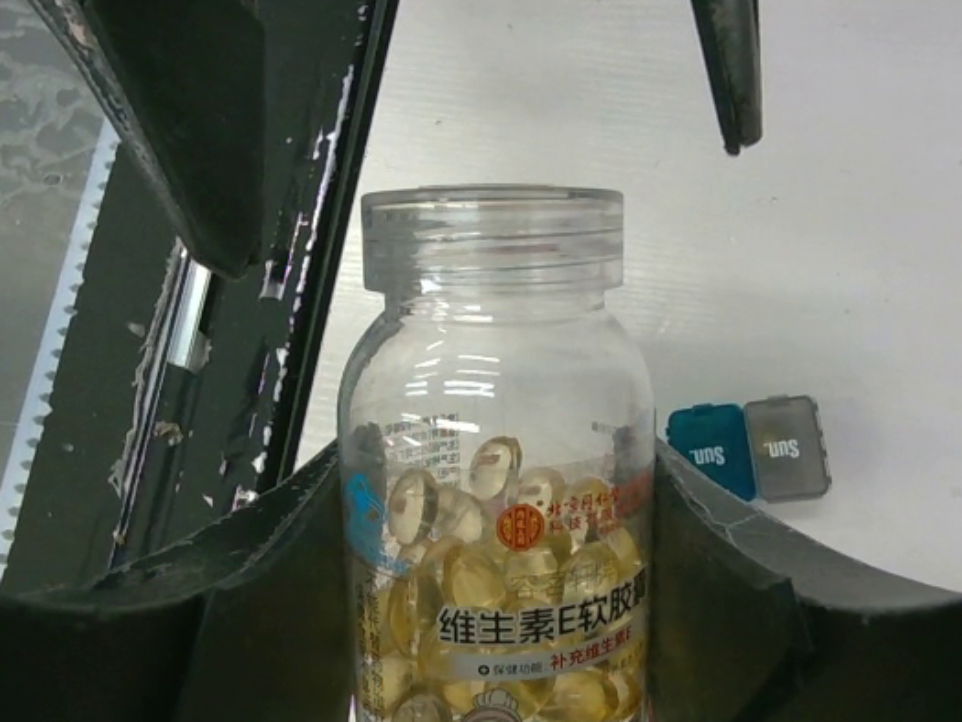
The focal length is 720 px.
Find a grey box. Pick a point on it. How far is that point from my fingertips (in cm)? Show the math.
Where the fingertips would meet: at (502, 440), depth ≈ 14.9 cm
Grey box: at (790, 459), depth ≈ 27.1 cm
Forward = object depth - fingertip depth = 27.1 - 14.9 = 12.2 cm
Right of the fingertips ≈ 10.8 cm
Down from the fingertips ≈ 2.1 cm
Straight-line distance = √(forward² + right² + down²) = √(12.2² + 10.8² + 2.1²) = 16.4 cm
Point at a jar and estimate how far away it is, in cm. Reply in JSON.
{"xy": [497, 416], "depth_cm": 9.4}
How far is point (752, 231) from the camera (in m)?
0.311
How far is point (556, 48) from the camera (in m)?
0.340
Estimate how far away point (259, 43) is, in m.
0.146
